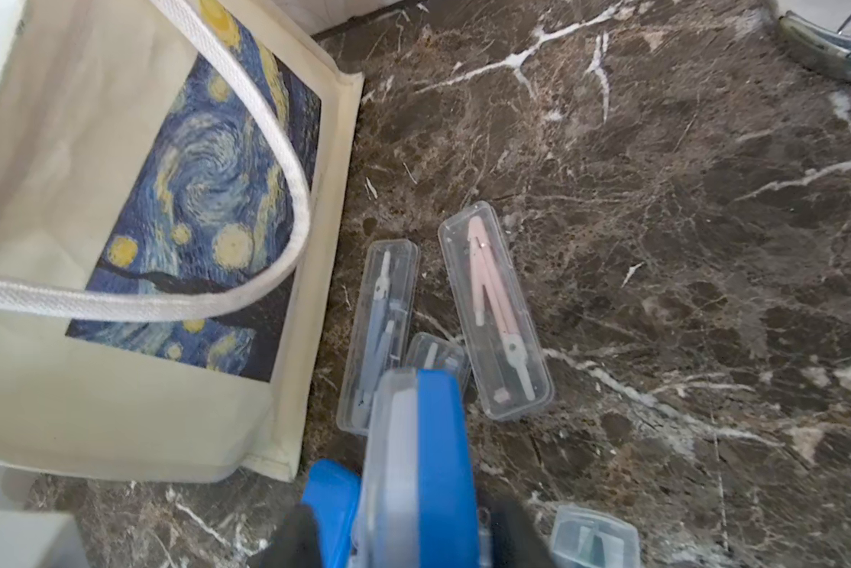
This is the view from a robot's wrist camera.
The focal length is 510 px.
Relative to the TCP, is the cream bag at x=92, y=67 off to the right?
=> Nope
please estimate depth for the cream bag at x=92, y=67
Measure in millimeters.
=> About 255 mm
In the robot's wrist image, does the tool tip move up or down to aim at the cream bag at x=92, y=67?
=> Up
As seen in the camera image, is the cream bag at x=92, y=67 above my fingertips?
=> Yep
